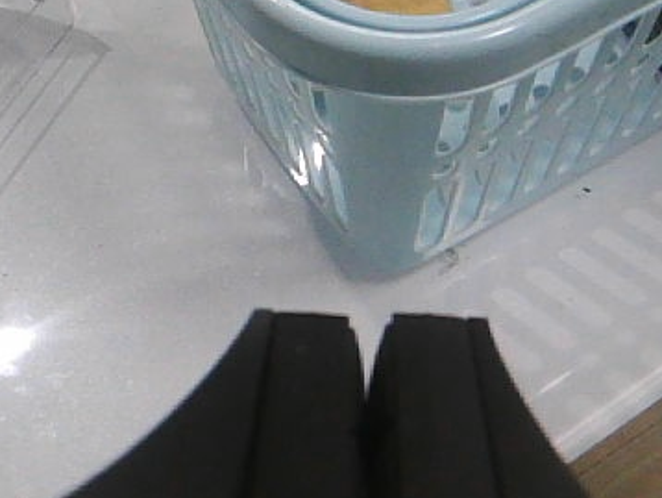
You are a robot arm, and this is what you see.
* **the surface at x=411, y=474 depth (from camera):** 3.3 inches
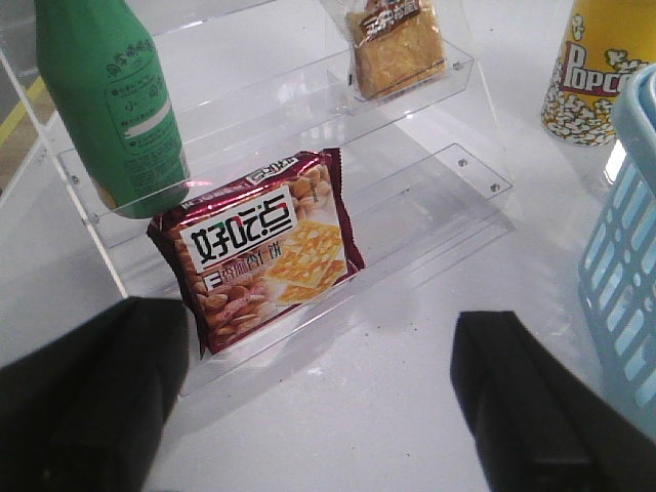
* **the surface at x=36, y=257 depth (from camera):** 18.3 inches
